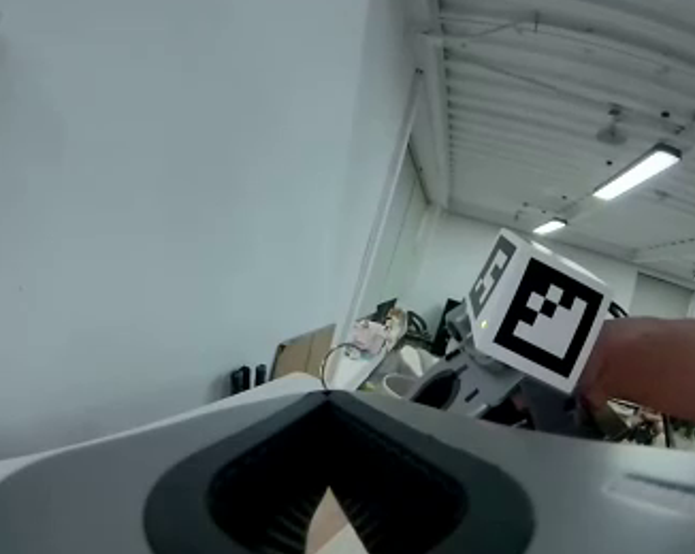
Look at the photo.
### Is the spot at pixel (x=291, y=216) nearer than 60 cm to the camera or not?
No.

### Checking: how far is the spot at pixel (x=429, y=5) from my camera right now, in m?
Somewhere near 1.277 m.

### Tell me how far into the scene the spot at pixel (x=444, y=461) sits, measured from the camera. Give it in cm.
Roughly 7.2 cm from the viewpoint.

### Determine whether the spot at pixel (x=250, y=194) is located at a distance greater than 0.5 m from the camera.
Yes.

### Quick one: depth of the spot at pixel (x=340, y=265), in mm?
That's 1613 mm.

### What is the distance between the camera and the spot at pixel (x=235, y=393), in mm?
It's 948 mm away.

